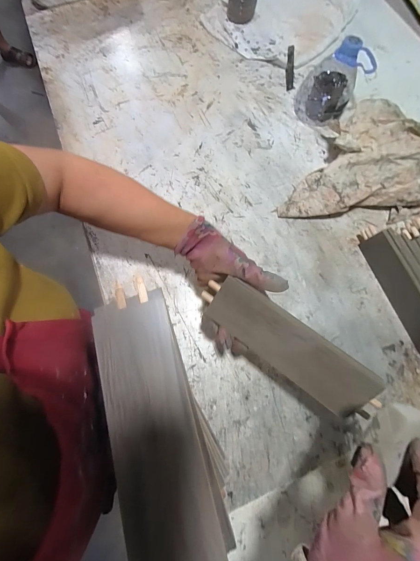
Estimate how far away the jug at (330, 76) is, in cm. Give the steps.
Edges: (365, 46), (302, 122)
True size ≈ 17.9 cm
Size in the image = sqrt((365 - 302)^2 + (122 - 46)^2) = 99 px
Focal length ≈ 270 px
Depth = focal length * true size / size in the image = 270 * 17.9 / 99 = 48.8 cm
